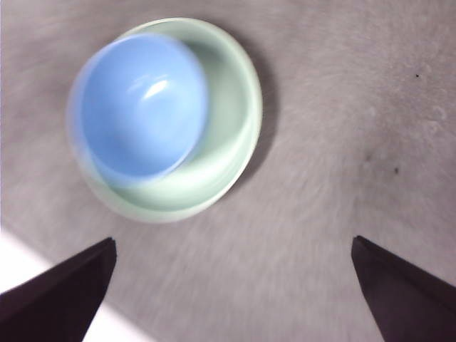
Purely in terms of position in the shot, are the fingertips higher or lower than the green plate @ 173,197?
lower
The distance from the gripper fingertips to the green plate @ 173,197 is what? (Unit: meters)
0.207m
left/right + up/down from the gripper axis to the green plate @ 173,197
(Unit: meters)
left 0.061m, down 0.070m
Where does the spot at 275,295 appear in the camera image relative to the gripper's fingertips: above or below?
below
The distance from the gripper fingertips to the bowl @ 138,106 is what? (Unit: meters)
0.254m
